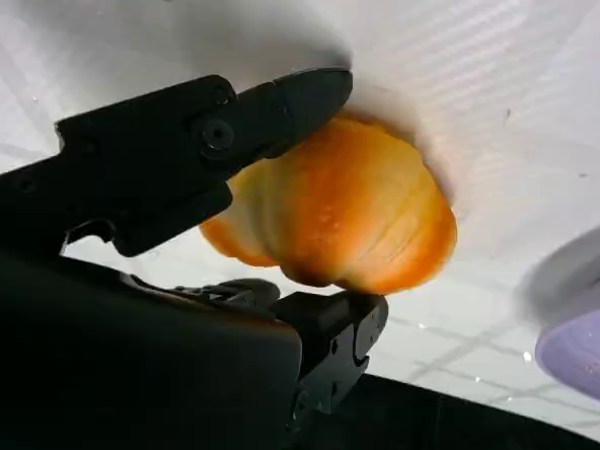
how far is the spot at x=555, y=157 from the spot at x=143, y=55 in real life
Roughly 13.5 centimetres.
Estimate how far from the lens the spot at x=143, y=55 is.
Around 13.1 centimetres.
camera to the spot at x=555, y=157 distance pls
Close to 12.0 centimetres.
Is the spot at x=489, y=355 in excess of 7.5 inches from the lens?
Yes
